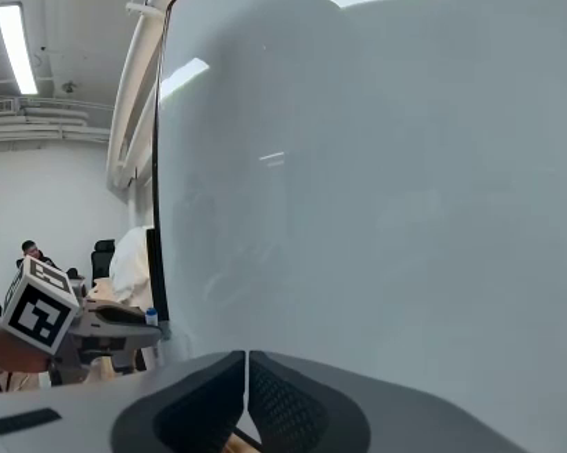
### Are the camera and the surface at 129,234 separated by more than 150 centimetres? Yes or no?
no

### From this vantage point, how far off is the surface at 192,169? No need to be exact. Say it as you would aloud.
twenty-seven centimetres

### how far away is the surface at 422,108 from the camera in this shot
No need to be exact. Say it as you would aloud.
twelve centimetres

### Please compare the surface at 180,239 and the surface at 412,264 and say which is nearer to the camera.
the surface at 412,264

